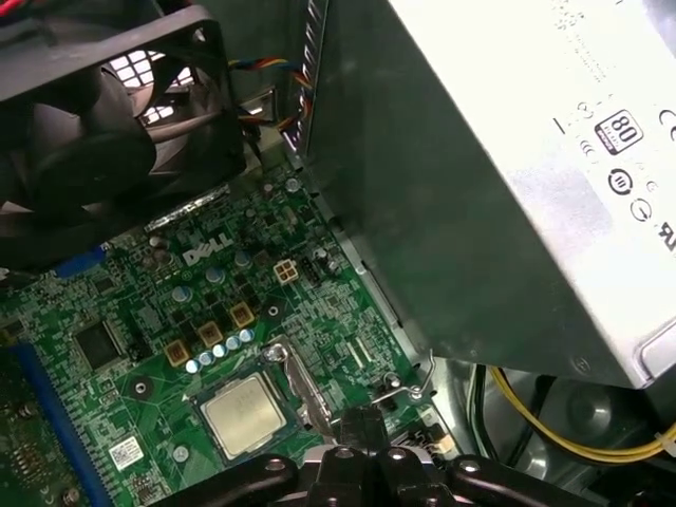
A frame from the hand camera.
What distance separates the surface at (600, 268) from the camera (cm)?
About 9.6 centimeters.
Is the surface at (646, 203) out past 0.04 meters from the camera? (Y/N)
Y
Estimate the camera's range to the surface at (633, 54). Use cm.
Looks like 10.7 centimeters.
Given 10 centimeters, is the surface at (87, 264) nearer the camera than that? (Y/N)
N
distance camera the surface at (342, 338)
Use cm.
I'd estimate 22.6 centimeters.
